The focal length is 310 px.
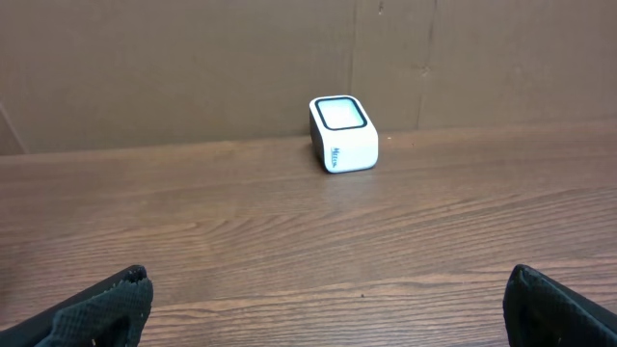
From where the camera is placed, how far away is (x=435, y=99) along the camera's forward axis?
629mm

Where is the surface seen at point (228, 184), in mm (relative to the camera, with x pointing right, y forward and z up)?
(-124, 472, -15)

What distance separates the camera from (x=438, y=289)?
299 millimetres

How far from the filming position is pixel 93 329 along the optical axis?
7.2 cm

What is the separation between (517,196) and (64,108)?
771 millimetres

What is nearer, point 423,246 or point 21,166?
point 423,246

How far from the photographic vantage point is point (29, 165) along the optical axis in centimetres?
53.5

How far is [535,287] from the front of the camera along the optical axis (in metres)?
0.08

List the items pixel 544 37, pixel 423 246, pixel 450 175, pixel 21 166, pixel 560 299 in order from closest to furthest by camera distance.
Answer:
pixel 560 299, pixel 423 246, pixel 450 175, pixel 21 166, pixel 544 37

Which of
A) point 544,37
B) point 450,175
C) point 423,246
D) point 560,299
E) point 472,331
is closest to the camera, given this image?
point 560,299

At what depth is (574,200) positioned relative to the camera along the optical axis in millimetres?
425

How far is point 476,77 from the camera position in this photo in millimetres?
617

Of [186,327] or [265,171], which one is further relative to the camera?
[265,171]

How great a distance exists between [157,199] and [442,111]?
55.4cm

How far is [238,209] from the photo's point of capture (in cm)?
41.5

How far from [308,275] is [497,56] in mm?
568

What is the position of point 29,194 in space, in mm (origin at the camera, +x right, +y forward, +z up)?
(-413, 456, -29)

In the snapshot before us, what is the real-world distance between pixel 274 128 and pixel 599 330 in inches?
23.35

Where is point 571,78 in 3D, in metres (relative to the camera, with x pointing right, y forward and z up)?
(0.539, 0.640, 0.199)

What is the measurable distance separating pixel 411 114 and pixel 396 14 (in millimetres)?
190

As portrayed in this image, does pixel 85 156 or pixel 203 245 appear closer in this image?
pixel 203 245

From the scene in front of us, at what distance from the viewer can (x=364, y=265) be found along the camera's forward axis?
12.88 inches

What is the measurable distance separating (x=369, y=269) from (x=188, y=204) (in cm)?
25.7
